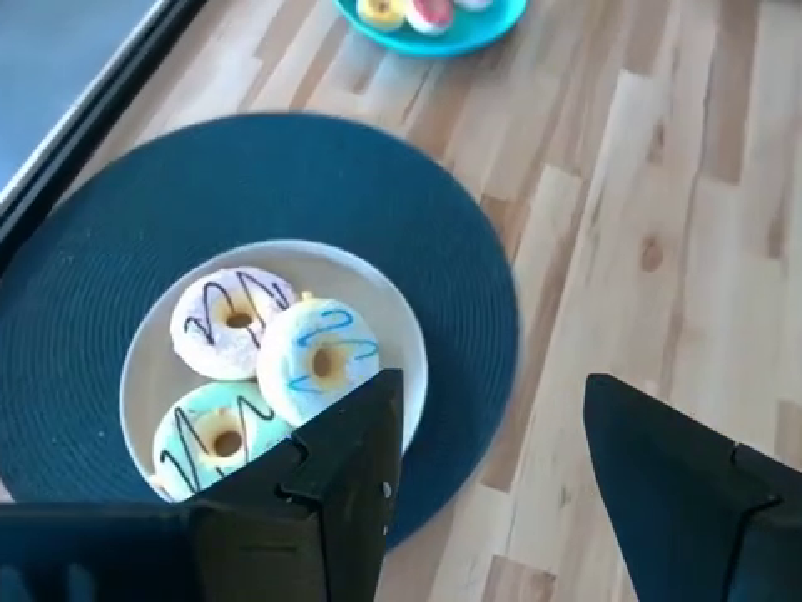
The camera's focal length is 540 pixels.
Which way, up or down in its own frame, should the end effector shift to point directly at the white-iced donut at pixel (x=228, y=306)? The gripper should go down.
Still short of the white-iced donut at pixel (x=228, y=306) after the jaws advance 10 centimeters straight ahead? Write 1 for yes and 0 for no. 1
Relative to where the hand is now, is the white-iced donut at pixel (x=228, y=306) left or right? That's left.
